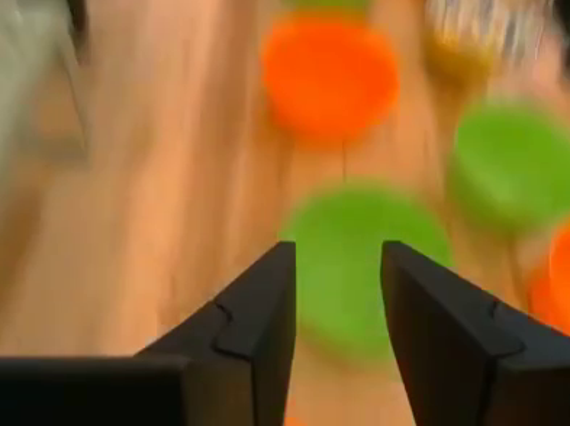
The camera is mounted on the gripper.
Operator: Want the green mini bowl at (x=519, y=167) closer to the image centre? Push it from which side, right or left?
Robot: right
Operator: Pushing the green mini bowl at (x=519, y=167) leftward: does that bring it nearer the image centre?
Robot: yes
